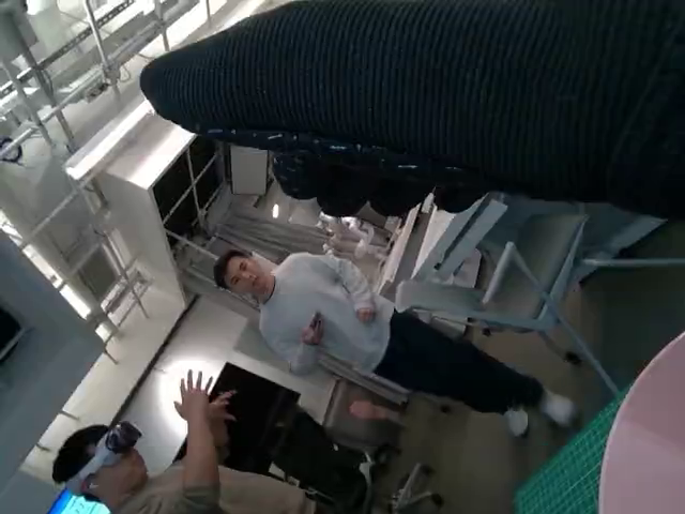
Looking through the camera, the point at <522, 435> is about 1.87 m away.
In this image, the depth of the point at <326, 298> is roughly 1.78 m.
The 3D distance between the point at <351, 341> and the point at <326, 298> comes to 0.20 m.
